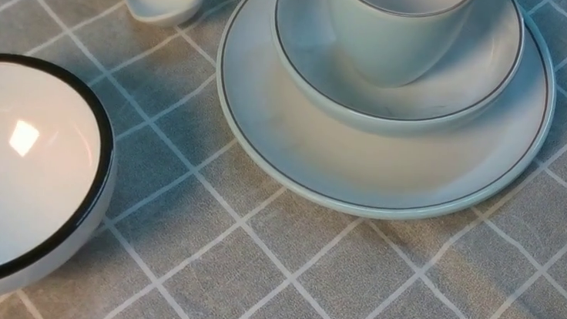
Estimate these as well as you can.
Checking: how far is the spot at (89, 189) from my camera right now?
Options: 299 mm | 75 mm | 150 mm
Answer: 299 mm
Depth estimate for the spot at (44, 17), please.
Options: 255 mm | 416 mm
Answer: 416 mm
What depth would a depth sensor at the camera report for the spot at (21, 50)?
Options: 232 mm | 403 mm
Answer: 403 mm
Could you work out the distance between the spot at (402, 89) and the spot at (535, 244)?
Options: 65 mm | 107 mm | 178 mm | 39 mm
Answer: 107 mm
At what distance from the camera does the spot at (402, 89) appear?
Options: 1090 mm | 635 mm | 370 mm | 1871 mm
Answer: 370 mm
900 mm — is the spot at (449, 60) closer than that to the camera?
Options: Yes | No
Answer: Yes
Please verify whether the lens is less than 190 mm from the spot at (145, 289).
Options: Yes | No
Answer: No
